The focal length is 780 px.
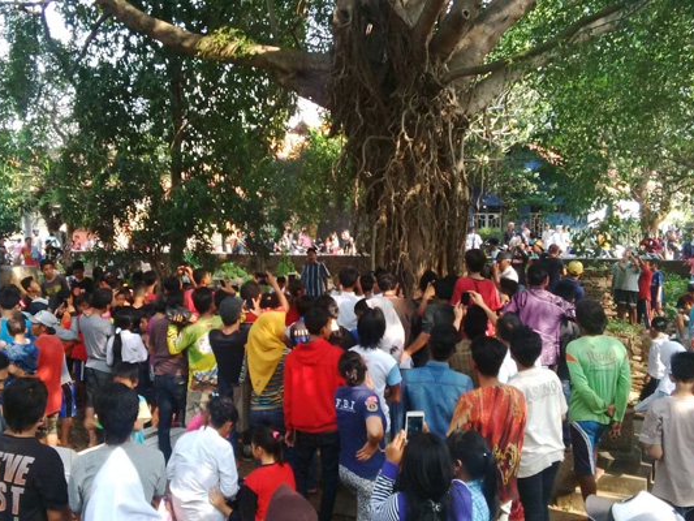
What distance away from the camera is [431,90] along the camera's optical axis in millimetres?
9664

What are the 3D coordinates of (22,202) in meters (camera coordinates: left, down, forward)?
(9.05, -1.62, 21.93)

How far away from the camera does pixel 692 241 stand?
22909mm

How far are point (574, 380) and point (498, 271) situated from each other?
4201mm

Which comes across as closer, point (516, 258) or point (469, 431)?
point (469, 431)

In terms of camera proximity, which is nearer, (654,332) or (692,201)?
(654,332)

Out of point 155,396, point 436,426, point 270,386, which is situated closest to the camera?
point 436,426

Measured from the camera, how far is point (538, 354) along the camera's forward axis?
4484mm

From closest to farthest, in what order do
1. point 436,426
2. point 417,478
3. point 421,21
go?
point 417,478 → point 436,426 → point 421,21

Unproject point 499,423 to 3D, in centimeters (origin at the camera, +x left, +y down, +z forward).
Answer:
(-81, 87, 417)

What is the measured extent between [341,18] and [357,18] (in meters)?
0.20

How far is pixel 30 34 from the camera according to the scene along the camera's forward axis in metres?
12.4

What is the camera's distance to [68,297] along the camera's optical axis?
8601 millimetres

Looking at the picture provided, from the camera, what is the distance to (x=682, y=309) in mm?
9135

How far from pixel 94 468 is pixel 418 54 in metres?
6.96

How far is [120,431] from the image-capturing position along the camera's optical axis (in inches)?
145

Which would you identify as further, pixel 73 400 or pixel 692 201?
pixel 692 201

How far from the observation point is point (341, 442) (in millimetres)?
4746

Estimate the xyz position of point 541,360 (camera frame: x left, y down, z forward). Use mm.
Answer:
(-1493, 767, 6016)

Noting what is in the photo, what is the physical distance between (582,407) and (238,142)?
7.83 meters

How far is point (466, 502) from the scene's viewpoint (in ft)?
10.5

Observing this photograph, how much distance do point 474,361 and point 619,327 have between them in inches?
381

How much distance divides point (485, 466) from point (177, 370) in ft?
11.4
